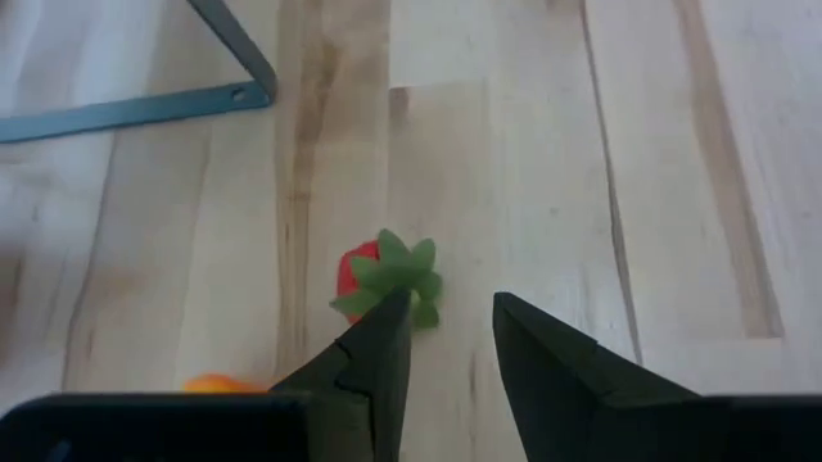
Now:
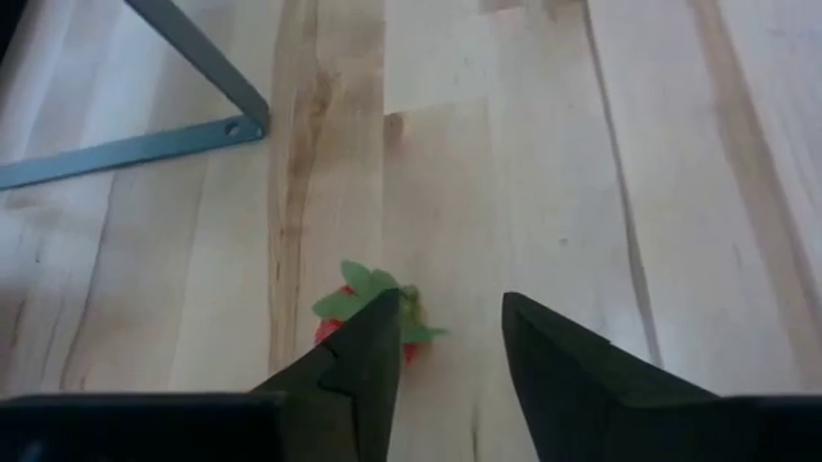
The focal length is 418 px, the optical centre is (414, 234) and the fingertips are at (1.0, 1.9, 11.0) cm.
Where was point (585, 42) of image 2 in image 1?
[579, 33]
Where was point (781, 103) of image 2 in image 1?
[747, 98]
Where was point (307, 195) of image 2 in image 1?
[314, 163]
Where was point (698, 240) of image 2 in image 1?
[671, 216]
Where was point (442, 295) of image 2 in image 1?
[443, 256]
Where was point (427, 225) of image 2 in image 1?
[429, 193]
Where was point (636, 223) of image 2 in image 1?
[618, 198]
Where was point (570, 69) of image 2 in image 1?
[565, 58]
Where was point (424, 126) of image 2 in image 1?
[428, 102]
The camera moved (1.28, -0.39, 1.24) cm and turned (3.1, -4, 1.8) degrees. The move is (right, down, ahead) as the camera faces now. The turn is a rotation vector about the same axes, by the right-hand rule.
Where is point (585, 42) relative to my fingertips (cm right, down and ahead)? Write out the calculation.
Same point in image 1: (579, 33)
Lens distortion: small
Corrected for the turn = (579, 33) rotated by (-3.1, 4, -1.8) degrees = (603, 49)
Shift in x = 603 - 585 = 18 px
Pixels from centre = 603 - 414 = 189 px
Depth = (focal length · move right - pixels from centre · move ahead) / shift = (418 · 1.28 - 189 · 1.24) / 18 = (535.04 - 234.36) / 18 = 300.68 / 18 = 16.7 cm
Right of the camera = (x - centre x) · depth / focal length = (585 - 414) · 16.7 / 418 = 6.8 cm
Down from the camera = (y - centre y) · depth / focal length = (42 - 234) · 16.7 / 418 = -7.7 cm
From the fingertips = (right, down, depth) - fingertips = (6.8, -7.7, 16.7) - (1.0, 1.9, 11.0) = (5.8, -9.6, 5.7) cm
Would the fingertips close on that exact spot? no
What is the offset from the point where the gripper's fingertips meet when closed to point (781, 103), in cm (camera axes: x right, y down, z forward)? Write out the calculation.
Same point in image 1: (747, 98)
Lens distortion: small
Corrected for the turn = (747, 98) rotated by (-3.1, 4, -1.8) degrees = (787, 104)
Shift in x = 787 - 781 = 6 px, too small to triangulate
Depth by eye ≈ 13.5 cm
Right of the camera ≈ 12.0 cm
Down from the camera ≈ -4.3 cm
From the fingertips = (right, down, depth) - fingertips = (12.0, -4.3, 13.5) - (1.0, 1.9, 11.0) = (11.0, -6.2, 2.5) cm
Would the fingertips close on that exact spot? no
